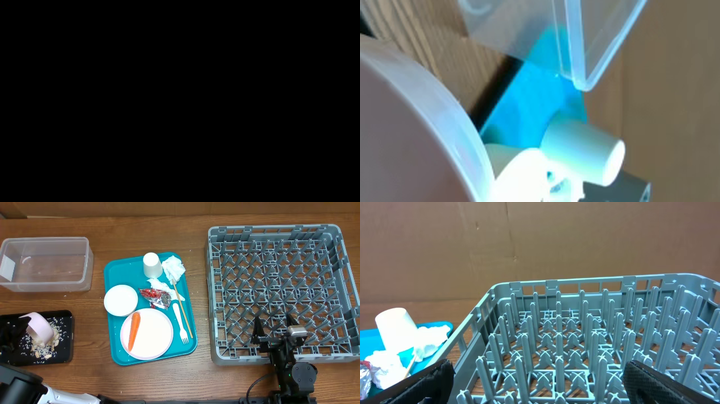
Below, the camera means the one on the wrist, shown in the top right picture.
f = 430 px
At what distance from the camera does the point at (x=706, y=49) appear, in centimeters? ~65.7 centimeters
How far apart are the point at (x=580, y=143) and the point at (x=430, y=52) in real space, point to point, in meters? ~0.259 meters
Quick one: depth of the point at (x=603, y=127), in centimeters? ~76.1 centimeters
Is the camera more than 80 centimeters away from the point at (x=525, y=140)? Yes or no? no
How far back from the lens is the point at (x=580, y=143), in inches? ~19.7 inches
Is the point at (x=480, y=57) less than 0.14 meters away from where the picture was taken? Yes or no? no
